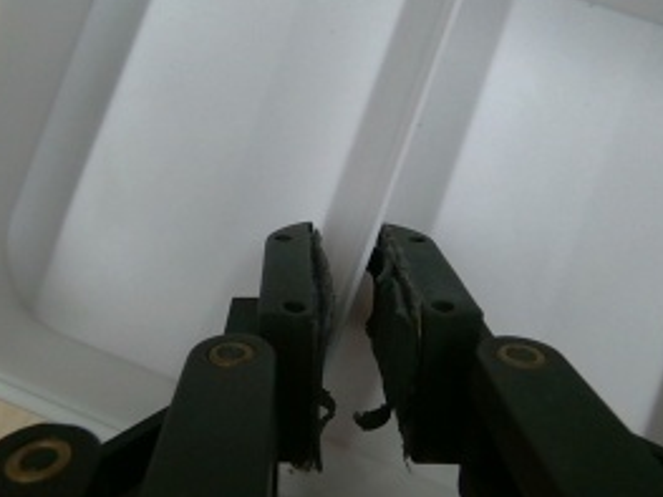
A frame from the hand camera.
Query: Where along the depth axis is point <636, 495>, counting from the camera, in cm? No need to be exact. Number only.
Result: 5
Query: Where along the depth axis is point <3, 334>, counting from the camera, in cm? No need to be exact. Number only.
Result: 8
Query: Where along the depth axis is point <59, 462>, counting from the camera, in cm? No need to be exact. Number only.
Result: 5
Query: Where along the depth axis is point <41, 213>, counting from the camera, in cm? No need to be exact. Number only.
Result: 10
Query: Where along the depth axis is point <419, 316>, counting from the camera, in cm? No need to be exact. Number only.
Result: 8
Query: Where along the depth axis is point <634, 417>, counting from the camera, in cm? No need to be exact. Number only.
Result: 15
